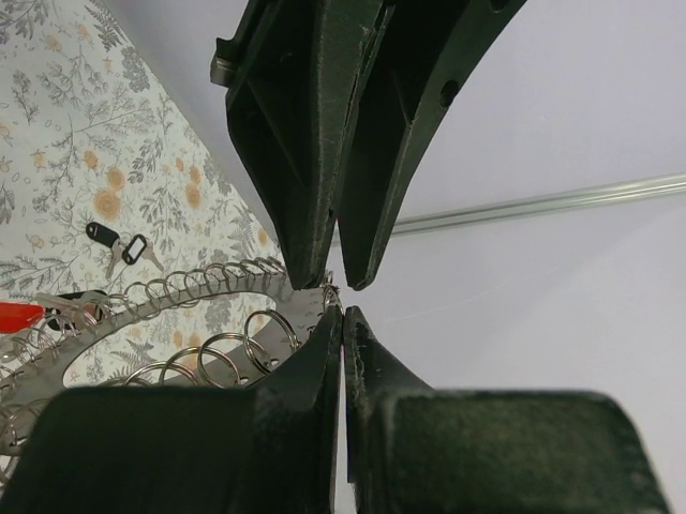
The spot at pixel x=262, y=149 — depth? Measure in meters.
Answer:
0.164 meters
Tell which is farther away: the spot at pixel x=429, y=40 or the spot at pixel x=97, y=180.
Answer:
The spot at pixel x=97, y=180
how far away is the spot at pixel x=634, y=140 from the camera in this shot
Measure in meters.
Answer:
0.770 meters
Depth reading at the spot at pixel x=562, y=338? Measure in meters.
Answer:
0.740 meters
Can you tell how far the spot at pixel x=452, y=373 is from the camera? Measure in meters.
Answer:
0.763 meters
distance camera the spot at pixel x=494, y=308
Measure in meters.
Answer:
0.810 meters
